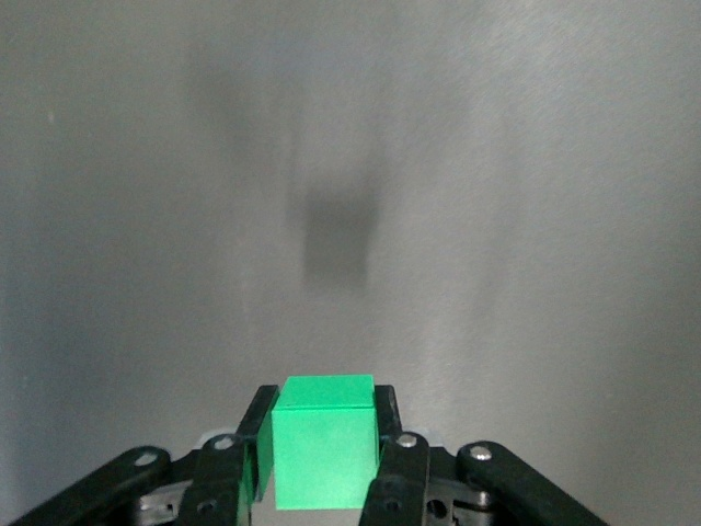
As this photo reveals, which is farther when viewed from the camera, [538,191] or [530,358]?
[530,358]

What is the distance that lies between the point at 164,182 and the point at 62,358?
0.140 metres

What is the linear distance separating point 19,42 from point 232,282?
0.167m

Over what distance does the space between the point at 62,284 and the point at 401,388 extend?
0.704ft

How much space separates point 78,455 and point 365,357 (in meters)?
0.216

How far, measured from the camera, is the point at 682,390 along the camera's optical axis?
0.229 meters

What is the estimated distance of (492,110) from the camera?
0.205m

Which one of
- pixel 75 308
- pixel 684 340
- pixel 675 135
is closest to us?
pixel 675 135

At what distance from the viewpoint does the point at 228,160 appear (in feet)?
0.741

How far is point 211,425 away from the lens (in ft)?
0.890

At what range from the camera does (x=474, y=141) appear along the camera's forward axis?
20.9cm

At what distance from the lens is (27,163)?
24.0 centimetres

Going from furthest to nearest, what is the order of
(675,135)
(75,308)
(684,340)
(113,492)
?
(75,308) → (684,340) → (675,135) → (113,492)

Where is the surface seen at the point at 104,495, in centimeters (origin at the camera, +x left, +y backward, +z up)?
(5.7, -9.5, -5.2)

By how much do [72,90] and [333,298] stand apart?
18.0 cm

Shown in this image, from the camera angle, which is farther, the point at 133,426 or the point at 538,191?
the point at 133,426

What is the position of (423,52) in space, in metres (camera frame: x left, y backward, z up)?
(-0.033, -0.202, 0.103)

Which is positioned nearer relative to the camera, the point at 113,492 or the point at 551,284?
the point at 113,492

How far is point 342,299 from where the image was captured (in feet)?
0.784

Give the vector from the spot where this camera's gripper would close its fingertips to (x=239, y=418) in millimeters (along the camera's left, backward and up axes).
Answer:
(62, -103, -33)

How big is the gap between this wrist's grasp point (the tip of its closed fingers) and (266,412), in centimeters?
3.4

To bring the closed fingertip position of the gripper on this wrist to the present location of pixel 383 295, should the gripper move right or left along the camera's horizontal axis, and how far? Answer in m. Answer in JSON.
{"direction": "right", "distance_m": 0.027}

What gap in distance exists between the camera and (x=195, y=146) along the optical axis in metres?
0.226

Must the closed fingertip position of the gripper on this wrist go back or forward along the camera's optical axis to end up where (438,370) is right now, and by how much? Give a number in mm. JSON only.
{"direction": "forward", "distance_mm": 79}

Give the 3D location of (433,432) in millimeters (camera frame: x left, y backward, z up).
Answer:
(-47, -253, -98)

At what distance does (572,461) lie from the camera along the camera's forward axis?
0.813ft

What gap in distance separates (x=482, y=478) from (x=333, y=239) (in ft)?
0.496
